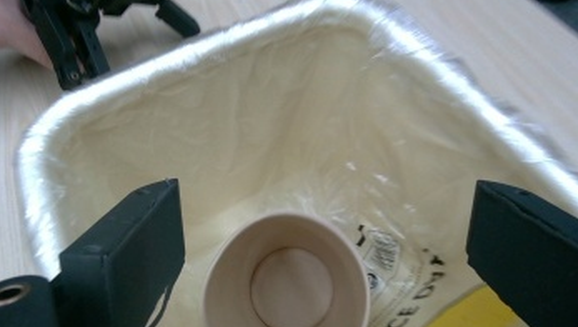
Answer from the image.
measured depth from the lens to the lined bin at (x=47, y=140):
12.4cm
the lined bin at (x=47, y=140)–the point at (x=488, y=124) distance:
15.9cm
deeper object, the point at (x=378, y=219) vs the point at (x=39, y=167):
The point at (x=378, y=219)
